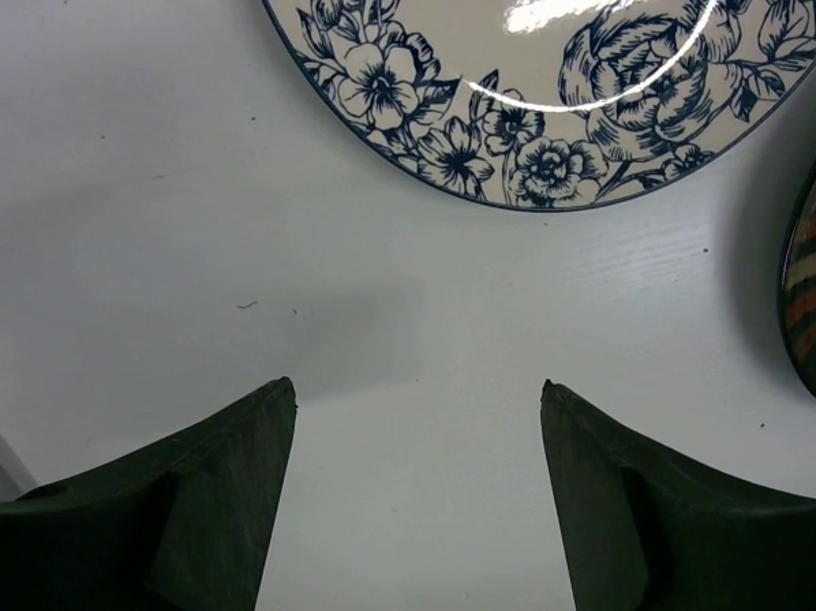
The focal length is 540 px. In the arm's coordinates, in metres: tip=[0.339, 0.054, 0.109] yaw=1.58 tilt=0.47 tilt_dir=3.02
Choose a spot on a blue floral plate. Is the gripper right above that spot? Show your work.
Blue floral plate: at (541, 105)
Where the gripper would land: (411, 281)
Error right in the picture ~ 0.052 m
Error up in the picture ~ 0.075 m
Picture right, in the arm's axes = (cos(yaw), sin(yaw)) = (cos(1.58), sin(1.58)) = (-0.009, 1.000)
Picture up, in the arm's axes = (-sin(yaw), cos(yaw)) = (-1.000, -0.009)
Move = error right * picture right + error up * picture up = 0.052 * (-0.009, 1.000) + 0.075 * (-1.000, -0.009) = (-0.075, 0.051) m
Target = tip + move = (0.339, 0.054) + (-0.075, 0.051) = (0.264, 0.105) m
Distance to move = sqrt((-0.075)**2 + 0.051**2) = 0.091 m
Lined up (within 0.02 m)? 0.091 >= 0.02, so no
